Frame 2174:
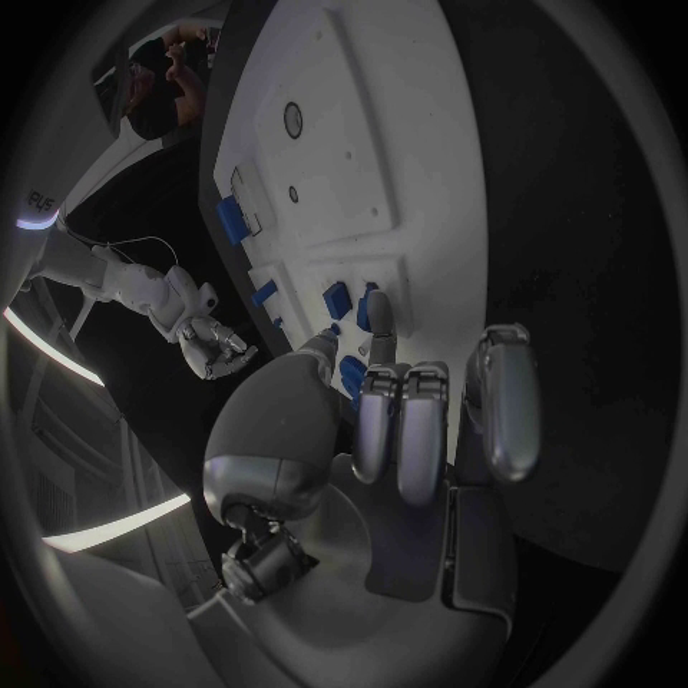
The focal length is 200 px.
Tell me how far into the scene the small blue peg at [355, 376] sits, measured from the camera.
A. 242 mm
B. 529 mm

A

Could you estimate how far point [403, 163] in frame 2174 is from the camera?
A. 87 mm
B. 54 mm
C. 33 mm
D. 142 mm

A

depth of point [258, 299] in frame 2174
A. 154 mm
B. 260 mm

B

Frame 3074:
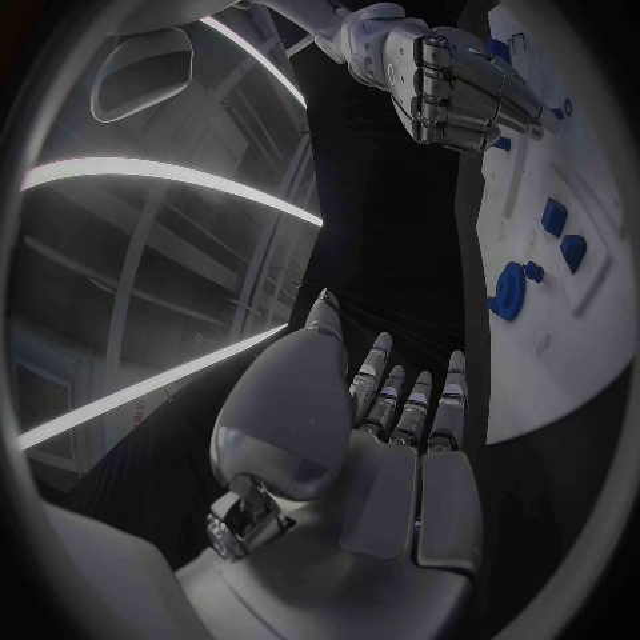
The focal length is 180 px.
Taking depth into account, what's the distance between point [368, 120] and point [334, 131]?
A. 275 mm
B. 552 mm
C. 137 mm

A

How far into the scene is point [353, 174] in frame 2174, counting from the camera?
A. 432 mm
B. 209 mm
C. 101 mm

C

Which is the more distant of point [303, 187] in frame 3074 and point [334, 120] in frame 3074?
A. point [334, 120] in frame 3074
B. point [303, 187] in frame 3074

B

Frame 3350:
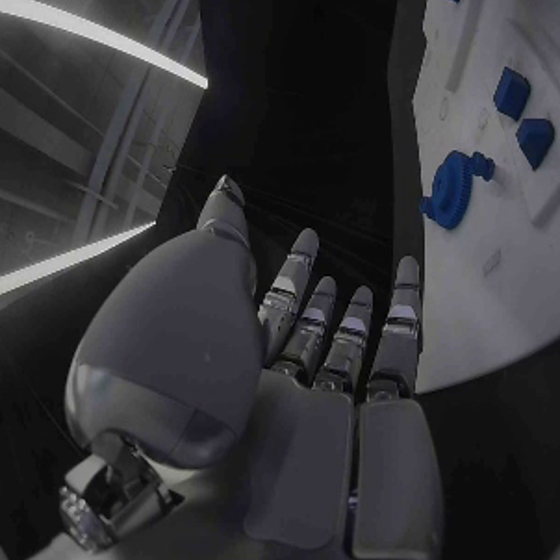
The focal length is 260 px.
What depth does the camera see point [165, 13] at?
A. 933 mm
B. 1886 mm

B

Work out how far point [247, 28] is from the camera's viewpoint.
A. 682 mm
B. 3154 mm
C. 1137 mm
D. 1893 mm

C

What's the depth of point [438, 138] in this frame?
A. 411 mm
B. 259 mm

B

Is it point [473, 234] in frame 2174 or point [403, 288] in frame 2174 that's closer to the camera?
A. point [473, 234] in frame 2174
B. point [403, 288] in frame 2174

A

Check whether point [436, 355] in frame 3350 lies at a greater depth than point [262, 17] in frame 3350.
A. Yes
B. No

B

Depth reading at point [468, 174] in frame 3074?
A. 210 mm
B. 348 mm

B

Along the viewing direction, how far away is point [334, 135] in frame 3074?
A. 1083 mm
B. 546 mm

A

